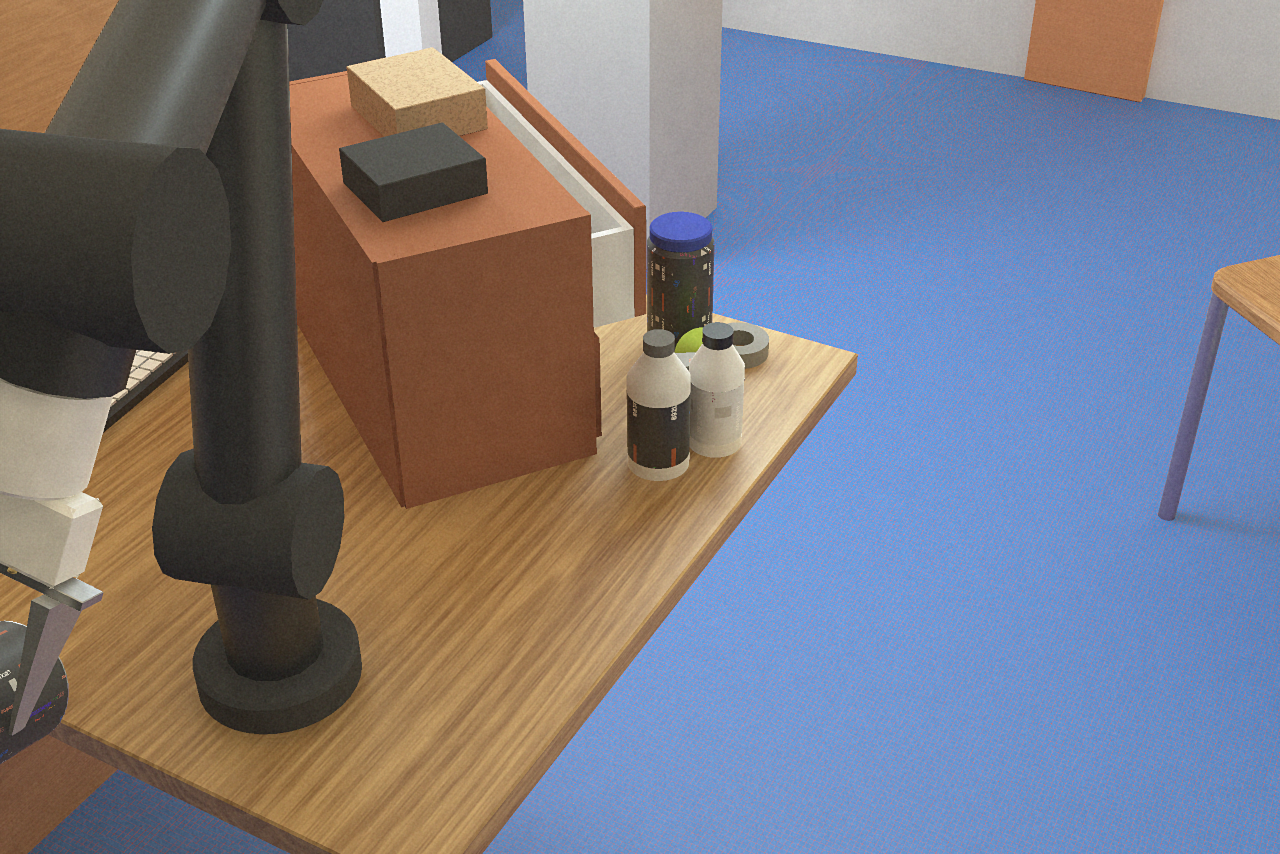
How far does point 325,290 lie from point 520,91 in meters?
0.302

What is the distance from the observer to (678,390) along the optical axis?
1.470 meters

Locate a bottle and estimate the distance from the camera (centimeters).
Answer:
(658, 410), 147.5 centimeters

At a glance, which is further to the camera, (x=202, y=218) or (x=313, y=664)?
(x=313, y=664)

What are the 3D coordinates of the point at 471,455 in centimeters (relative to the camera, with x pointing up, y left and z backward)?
(-2.7, 16.1, -149.1)

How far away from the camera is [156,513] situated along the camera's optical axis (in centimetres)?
117.1

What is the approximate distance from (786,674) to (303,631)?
1176 mm

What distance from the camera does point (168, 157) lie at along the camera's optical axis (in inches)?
29.44

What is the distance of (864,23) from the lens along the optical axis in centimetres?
416.0

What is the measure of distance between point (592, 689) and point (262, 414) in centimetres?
36.5

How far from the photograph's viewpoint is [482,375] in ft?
4.744

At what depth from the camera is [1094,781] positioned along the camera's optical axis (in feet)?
6.999

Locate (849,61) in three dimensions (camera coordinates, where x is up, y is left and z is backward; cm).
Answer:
(97.1, -55.6, -414.3)

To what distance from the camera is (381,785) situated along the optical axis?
121.4 centimetres

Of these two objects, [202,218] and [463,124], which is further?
[463,124]

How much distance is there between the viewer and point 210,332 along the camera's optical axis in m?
1.114

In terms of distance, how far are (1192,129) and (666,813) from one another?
2.484 metres

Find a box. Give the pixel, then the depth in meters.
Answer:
[413, 171], 1.393 meters

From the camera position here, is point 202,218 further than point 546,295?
No
